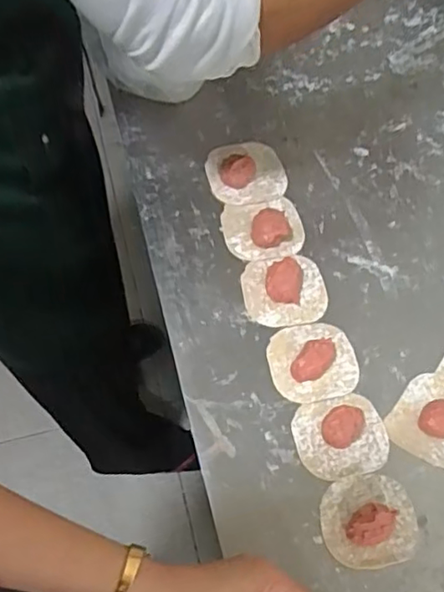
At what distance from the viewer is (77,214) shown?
0.695 m

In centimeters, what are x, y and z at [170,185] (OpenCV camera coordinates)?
(-5.0, -10.4, 64.9)

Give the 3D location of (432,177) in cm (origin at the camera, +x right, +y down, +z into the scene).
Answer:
(22.3, -11.6, 64.7)

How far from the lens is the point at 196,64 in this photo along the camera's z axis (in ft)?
1.549

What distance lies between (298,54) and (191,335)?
1.183 feet

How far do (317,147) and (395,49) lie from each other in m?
0.169

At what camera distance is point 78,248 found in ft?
2.433

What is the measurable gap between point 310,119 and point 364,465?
0.387 m

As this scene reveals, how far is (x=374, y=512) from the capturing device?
1.454 ft

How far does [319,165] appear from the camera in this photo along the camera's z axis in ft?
2.155

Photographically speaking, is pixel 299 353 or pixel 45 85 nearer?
pixel 299 353

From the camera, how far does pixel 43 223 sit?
2.219 feet

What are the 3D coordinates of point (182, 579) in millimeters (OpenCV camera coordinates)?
(-26, 186, 362)

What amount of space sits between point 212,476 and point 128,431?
32.06 inches

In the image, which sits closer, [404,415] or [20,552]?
[20,552]

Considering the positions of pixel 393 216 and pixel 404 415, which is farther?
pixel 393 216

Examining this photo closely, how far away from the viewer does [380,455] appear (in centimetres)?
48.9

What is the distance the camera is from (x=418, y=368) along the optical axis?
20.95 inches

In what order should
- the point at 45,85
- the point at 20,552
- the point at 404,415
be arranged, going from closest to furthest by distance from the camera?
the point at 20,552 → the point at 404,415 → the point at 45,85

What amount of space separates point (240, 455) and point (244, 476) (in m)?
0.019

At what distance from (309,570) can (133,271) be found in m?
1.014

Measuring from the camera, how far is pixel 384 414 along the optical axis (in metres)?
0.511

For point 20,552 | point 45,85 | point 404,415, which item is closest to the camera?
point 20,552
